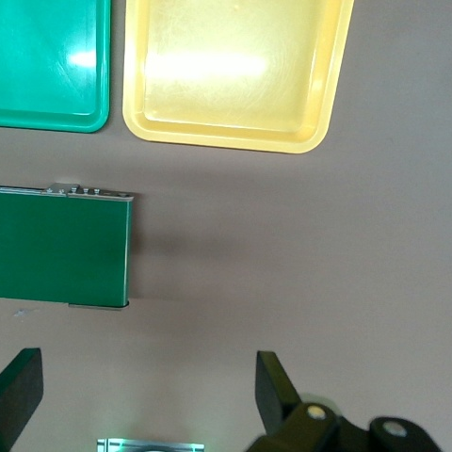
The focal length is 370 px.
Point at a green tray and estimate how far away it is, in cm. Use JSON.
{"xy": [6, 56], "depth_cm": 46.8}
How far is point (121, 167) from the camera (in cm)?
51.1
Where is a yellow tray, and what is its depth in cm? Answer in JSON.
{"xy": [235, 66], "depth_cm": 46.8}
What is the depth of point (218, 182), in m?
0.52
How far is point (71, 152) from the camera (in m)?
0.51
